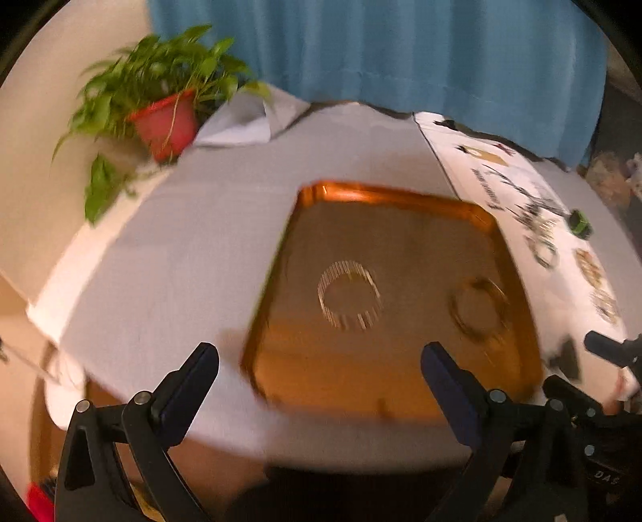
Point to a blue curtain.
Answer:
(381,52)

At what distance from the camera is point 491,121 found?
415 millimetres

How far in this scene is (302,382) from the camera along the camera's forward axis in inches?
6.70

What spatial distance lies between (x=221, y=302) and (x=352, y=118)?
519 millimetres

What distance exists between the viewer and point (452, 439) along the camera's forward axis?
0.133 m

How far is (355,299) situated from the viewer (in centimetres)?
21.2

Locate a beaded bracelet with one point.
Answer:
[348,295]

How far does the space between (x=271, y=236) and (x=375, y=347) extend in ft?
0.519

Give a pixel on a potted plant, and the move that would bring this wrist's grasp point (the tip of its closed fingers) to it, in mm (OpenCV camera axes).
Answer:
(167,121), offset (-285, -318, 203)

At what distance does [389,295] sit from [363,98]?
55.9cm

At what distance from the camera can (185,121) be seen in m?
0.366

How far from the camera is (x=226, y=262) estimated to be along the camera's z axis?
243 mm

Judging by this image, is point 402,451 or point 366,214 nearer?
point 402,451

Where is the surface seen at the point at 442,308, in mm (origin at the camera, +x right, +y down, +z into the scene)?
(110, 32, 201)

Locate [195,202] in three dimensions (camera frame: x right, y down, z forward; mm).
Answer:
(-180, -101, 316)

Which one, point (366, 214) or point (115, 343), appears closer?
point (115, 343)

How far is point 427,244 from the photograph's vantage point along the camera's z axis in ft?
0.817

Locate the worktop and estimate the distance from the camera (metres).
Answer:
[181,249], 0.260 metres

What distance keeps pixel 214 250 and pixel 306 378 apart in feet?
0.554

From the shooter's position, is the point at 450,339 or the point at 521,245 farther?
the point at 521,245

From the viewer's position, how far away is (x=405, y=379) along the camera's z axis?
16.7 cm
